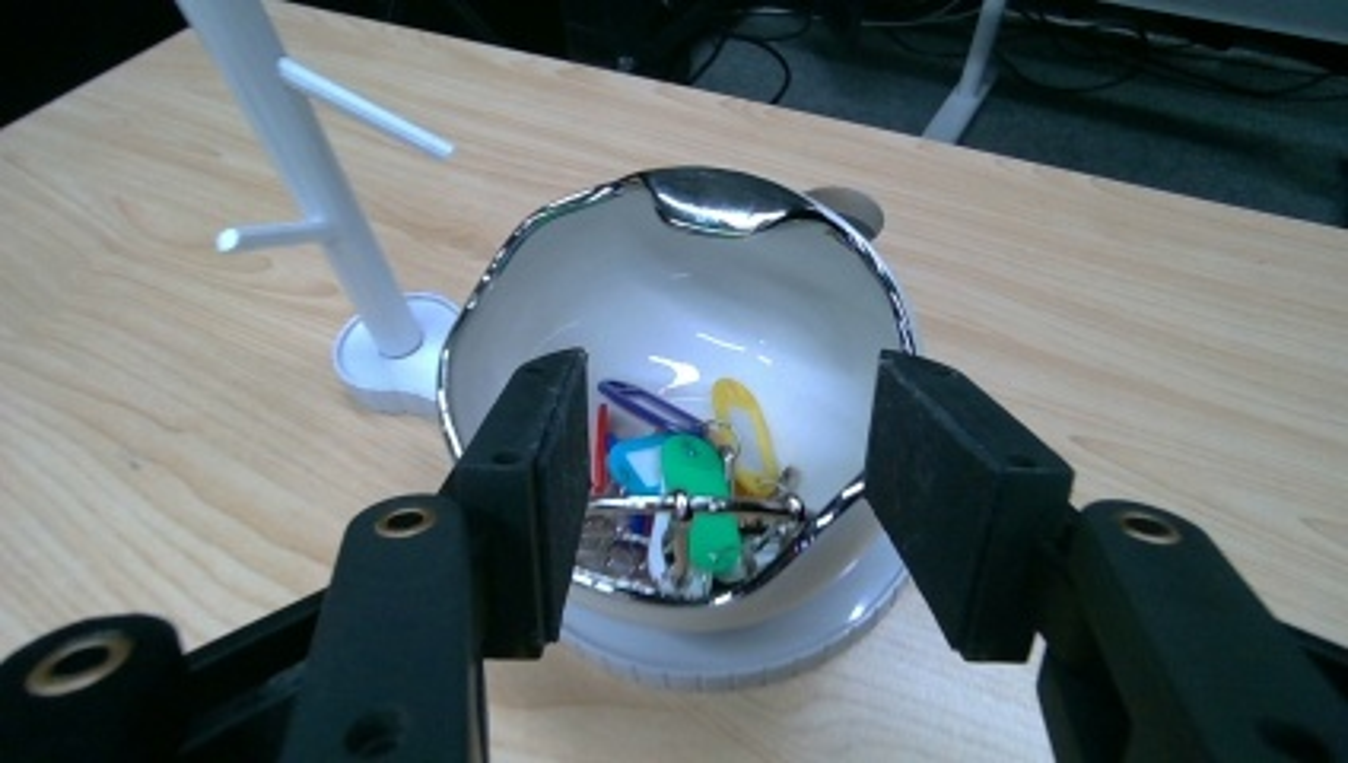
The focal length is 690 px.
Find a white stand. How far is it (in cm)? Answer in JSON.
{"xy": [386, 351], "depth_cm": 29.6}
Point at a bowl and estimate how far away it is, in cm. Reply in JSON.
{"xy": [691, 271], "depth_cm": 24.3}
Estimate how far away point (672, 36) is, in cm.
157.9
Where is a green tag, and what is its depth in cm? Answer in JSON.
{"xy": [691, 459], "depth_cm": 21.7}
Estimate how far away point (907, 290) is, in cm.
32.0
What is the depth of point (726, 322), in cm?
24.8
